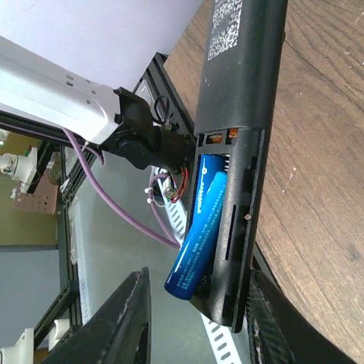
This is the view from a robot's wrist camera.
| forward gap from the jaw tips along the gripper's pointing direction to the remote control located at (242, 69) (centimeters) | 3 |
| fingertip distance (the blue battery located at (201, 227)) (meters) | 0.02 |
